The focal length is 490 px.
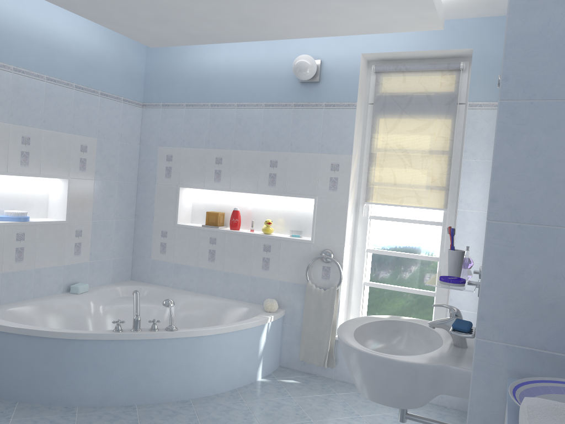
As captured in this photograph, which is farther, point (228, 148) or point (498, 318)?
point (228, 148)

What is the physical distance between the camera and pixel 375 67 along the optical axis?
362cm

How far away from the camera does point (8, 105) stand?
10.6 feet

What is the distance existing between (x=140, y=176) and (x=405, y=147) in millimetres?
2330

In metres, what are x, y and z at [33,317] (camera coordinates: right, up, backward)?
(-1.74, -0.73, -3.42)

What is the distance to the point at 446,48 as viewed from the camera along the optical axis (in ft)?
10.8

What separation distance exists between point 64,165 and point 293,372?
7.62 feet

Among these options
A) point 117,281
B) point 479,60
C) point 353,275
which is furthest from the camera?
point 117,281

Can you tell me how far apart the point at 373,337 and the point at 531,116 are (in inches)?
45.4

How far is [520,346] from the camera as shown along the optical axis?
1334 mm

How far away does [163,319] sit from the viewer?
12.9 feet

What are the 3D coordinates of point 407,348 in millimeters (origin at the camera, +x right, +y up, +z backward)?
(539, -586, -2109)

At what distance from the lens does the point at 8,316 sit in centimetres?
324

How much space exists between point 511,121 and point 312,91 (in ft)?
8.15

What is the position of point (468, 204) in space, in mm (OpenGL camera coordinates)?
(1229, 49, -3239)

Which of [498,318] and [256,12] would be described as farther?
[256,12]

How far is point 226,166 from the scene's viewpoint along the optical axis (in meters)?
4.02

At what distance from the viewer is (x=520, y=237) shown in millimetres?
1330

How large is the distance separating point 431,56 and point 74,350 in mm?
3038

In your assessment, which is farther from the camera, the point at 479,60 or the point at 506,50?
the point at 479,60

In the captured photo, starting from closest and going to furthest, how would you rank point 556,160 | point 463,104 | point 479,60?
point 556,160, point 479,60, point 463,104

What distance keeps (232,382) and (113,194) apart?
74.8 inches

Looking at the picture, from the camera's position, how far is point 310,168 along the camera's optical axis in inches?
146
